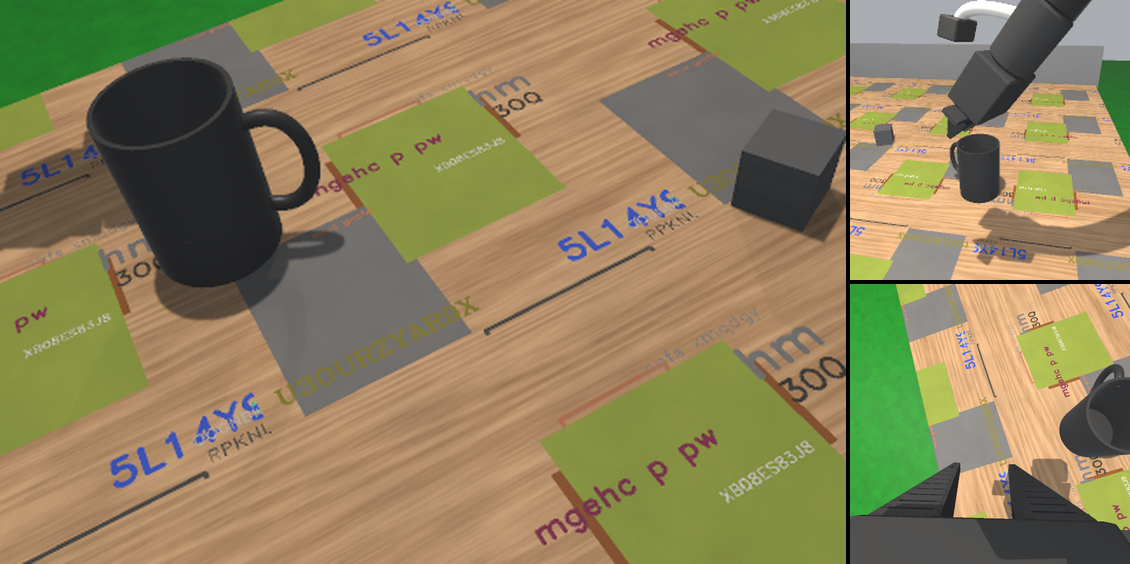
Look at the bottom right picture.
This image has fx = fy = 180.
- pixel (869,286) depth (millimetres): 1277
- pixel (948,350) distance from lens (millimetres): 359
- distance to the mug seen at (1117,417) minus distance to pixel (1079,438) (millimetres): 41
- depth of pixel (926,490) (millimetres): 74
- pixel (957,309) depth value (millimetres): 377
- distance from camera to pixel (1003,413) (millimetres): 321
